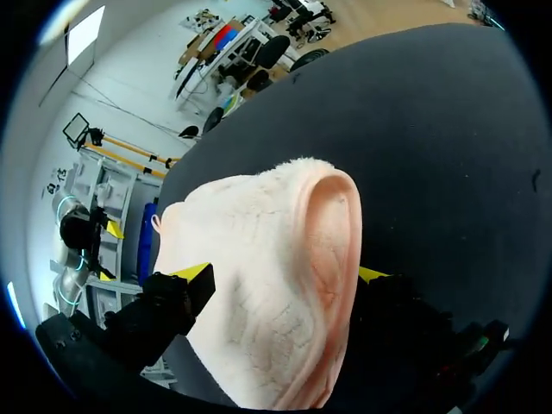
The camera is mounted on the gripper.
- Report the depth value at the spot at pixel <310, 103>. In millimetres, please. Number only.
= 169
- the spot at pixel <344, 140> further from lens than the spot at pixel <420, 186>
True or false?
= True
- Which has more distance from the camera: the spot at pixel <132, 133> or the spot at pixel <377, 250>?
= spot at pixel <132, 133>
